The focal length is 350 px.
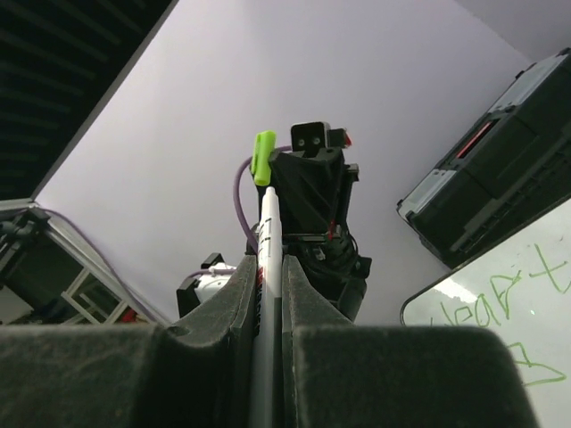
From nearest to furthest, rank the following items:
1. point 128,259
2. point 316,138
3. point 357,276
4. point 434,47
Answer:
1. point 316,138
2. point 357,276
3. point 434,47
4. point 128,259

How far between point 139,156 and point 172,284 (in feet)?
1.12

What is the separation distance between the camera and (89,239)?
0.94 m

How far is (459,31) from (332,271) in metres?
0.68

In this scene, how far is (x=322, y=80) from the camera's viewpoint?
80.5 cm

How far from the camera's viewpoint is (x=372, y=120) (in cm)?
80.4

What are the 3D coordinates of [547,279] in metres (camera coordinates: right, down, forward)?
(0.265, 0.065, 0.353)

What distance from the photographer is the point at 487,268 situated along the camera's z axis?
41.1 centimetres

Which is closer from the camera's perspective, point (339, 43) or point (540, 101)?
point (540, 101)

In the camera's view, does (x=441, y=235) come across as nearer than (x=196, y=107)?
Yes

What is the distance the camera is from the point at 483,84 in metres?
0.76

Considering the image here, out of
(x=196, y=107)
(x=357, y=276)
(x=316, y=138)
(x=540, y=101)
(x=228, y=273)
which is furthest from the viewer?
(x=196, y=107)

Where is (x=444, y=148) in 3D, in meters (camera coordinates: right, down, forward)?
(0.356, -0.153, 0.791)

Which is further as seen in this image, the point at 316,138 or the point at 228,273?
the point at 228,273

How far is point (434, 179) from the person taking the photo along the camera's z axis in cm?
69.8

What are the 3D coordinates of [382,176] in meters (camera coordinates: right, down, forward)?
(0.221, -0.091, 0.819)

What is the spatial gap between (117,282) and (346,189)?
2.586 feet

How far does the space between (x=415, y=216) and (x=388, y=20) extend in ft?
1.49

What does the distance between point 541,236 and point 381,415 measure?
431mm

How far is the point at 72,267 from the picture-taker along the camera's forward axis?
12.458 feet

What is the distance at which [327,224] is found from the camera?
0.960ft

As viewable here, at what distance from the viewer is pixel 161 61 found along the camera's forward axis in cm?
84.6

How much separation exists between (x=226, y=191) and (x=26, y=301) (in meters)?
4.29
